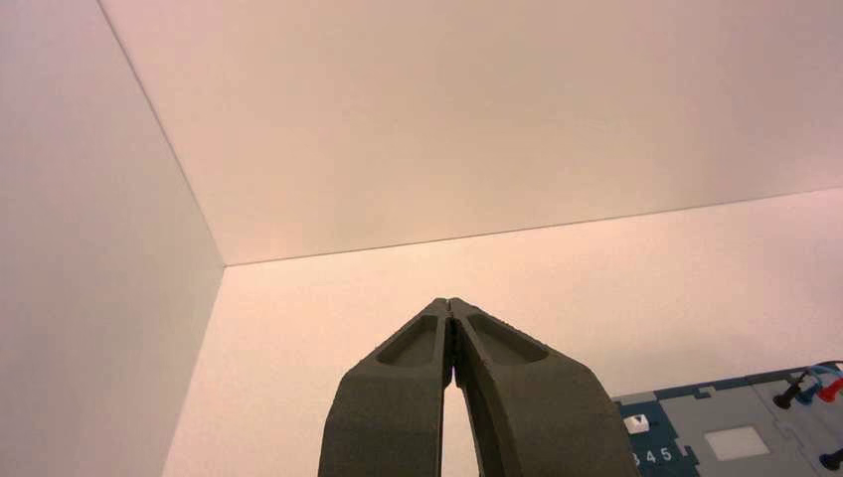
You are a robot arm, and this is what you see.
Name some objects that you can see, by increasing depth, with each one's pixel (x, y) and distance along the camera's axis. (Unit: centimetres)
gray electronic task board: [730, 427], 40.4 cm
black probe plug: [783, 400], 41.5 cm

